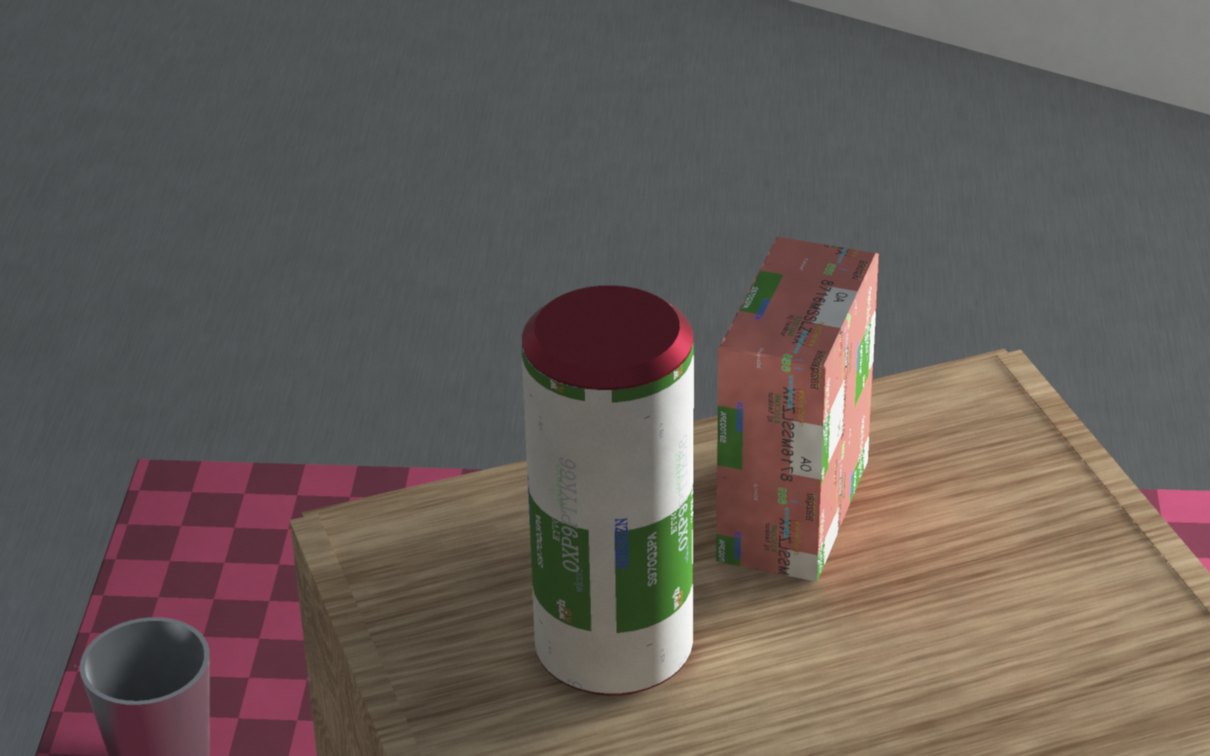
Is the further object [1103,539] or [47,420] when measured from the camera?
[47,420]

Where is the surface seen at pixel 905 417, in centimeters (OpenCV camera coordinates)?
(11.3, 1.5, 98.3)

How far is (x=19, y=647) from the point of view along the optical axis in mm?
3031

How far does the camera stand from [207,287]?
362.8cm

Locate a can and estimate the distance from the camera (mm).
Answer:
(610, 487), 805 mm

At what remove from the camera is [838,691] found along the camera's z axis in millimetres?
862

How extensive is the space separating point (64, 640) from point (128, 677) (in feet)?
4.970

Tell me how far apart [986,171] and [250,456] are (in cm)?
121.1

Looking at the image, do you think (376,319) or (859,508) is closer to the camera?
(859,508)

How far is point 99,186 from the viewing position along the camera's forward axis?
12.625 ft

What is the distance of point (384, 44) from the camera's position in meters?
4.181

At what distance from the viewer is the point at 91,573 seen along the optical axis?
3.137 meters

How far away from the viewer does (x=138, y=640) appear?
1562 millimetres

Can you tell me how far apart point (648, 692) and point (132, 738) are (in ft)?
2.379

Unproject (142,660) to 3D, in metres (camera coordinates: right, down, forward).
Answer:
(-0.279, 0.170, 1.569)

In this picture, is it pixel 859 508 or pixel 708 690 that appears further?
pixel 859 508

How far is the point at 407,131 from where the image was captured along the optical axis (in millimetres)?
3960

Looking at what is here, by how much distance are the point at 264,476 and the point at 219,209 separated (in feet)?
6.582
